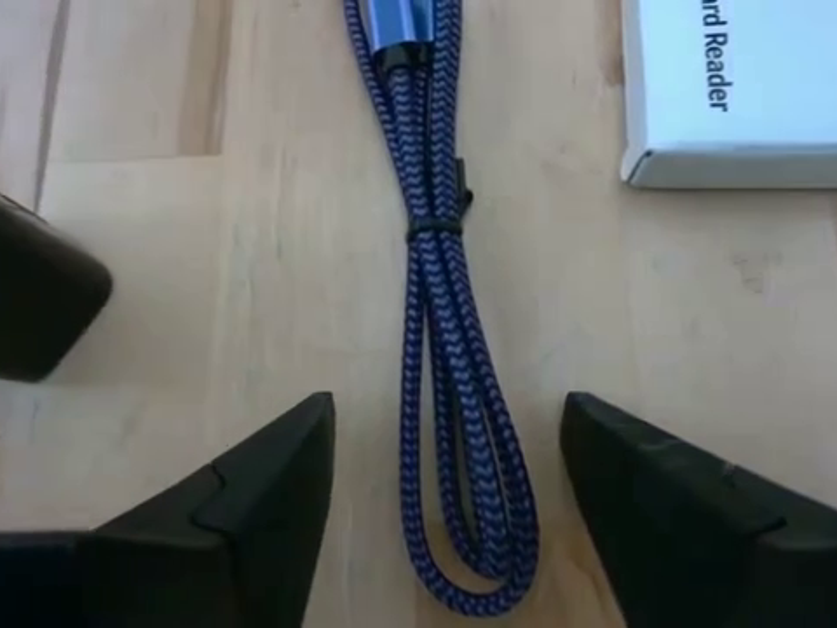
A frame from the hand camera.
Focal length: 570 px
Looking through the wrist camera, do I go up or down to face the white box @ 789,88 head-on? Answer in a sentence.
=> To aim directly at the white box @ 789,88, the end effector must shift, in its own camera frame, up.
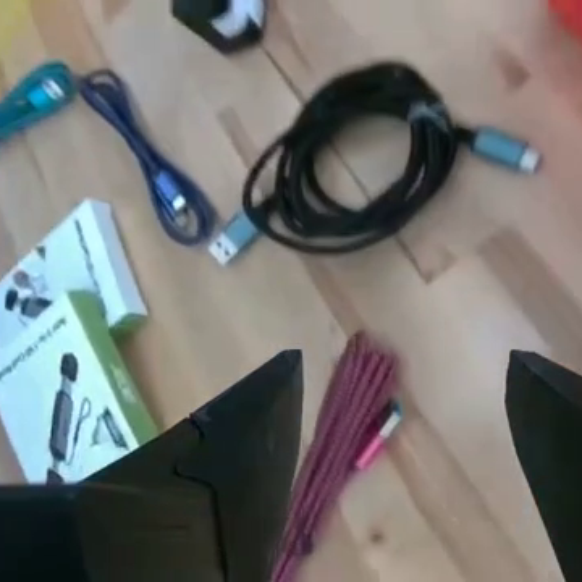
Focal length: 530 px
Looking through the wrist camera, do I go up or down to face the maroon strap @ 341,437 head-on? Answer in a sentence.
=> To aim directly at the maroon strap @ 341,437, the end effector must shift, in its own camera frame, down.
